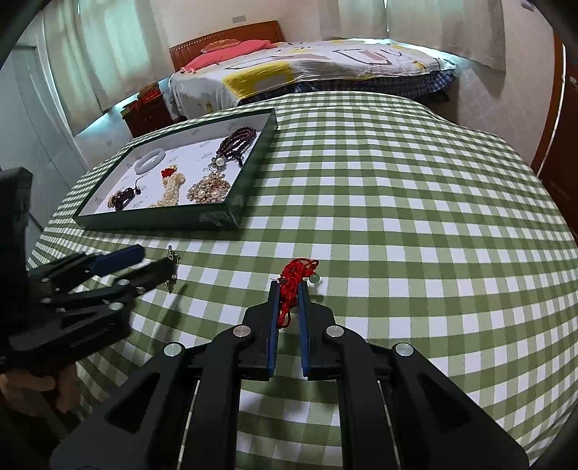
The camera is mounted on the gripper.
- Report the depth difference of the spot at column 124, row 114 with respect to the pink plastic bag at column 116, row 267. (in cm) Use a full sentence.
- I can't tell, because I don't see any pink plastic bag.
- What's the depth to the tray at column 159, row 221 (cm)? Use a full sentence.
- From the lens, the tray at column 159, row 221 is about 20 centimetres away.
- Distance of the spot at column 125, row 139 from camera < 300 centimetres? Write 1 for yes and 0 for no.
- 1
- The spot at column 433, row 273 closer than the spot at column 441, row 178? Write 1 for yes and 0 for no.
- 1
- At which pixel can you see the checked tablecloth, and how far away, in cm?
- column 397, row 201, 19 centimetres
